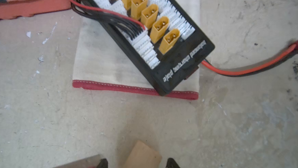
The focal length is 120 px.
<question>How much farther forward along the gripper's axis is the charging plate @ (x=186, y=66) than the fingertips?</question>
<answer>4.6 centimetres</answer>
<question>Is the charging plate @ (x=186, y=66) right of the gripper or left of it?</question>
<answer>right</answer>
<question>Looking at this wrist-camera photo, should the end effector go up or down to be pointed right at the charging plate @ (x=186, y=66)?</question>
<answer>up</answer>
